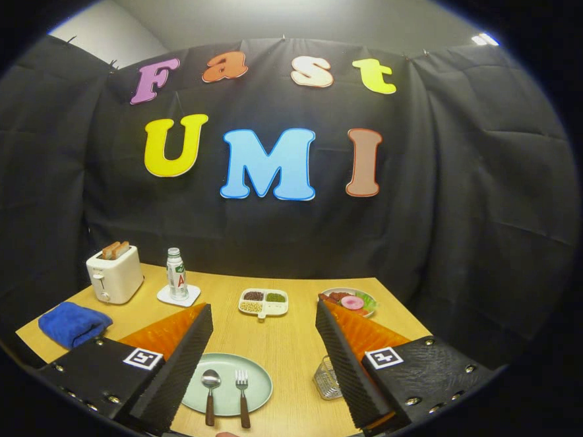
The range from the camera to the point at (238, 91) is 30 inches.
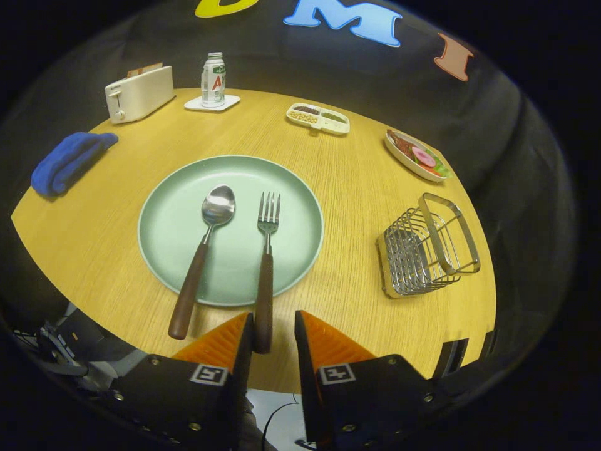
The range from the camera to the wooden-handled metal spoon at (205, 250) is 7 inches.
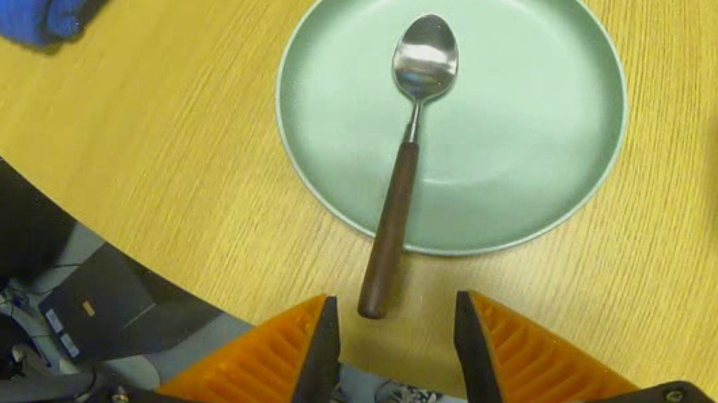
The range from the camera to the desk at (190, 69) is 12 inches.
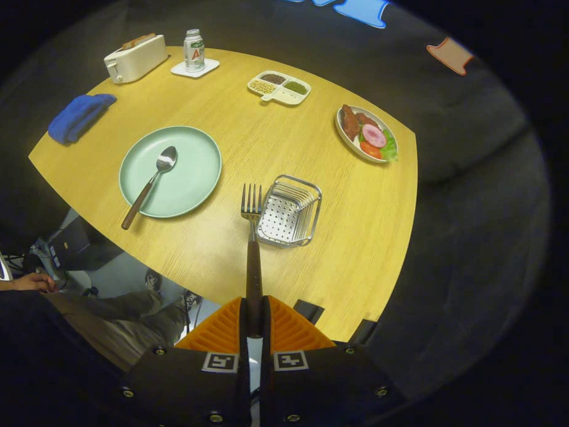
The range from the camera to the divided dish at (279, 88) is 18 inches.
